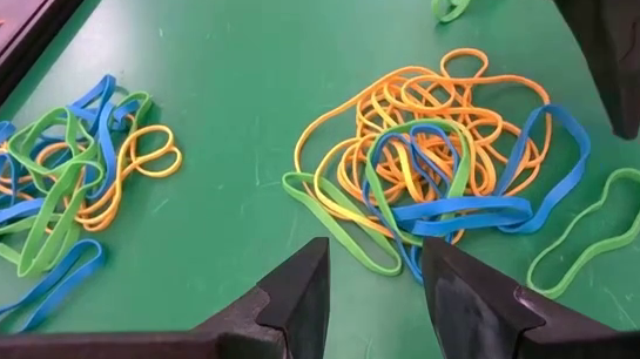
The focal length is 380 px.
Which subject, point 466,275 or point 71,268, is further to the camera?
point 71,268

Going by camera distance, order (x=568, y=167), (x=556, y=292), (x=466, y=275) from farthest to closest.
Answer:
1. (x=568, y=167)
2. (x=556, y=292)
3. (x=466, y=275)

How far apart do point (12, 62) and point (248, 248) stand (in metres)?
0.300

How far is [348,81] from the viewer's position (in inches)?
9.82

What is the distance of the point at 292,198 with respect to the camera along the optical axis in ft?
0.706

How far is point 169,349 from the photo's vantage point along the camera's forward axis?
3.5 centimetres

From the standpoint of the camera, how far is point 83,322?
211 mm

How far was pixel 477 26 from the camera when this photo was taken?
245 millimetres

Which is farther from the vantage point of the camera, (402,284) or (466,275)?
(402,284)

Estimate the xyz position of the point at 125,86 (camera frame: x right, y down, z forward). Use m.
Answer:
(-0.152, -0.073, 0.307)

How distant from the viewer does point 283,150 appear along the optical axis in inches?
9.22

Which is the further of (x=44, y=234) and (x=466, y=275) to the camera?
(x=44, y=234)

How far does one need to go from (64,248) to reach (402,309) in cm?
20.0

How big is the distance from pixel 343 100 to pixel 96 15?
0.918 feet

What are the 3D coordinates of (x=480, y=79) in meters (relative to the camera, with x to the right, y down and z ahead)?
(0.094, -0.058, 0.217)

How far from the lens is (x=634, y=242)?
159 millimetres

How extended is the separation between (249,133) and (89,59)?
191 millimetres

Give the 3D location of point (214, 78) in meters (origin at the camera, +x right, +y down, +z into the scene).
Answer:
(-0.077, -0.074, 0.285)

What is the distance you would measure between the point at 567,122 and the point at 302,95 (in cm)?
15.6

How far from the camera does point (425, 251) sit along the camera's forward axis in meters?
0.099

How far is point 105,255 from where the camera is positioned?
0.752 feet

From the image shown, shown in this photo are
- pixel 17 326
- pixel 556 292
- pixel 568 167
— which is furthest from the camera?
pixel 17 326

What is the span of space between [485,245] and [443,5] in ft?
0.544
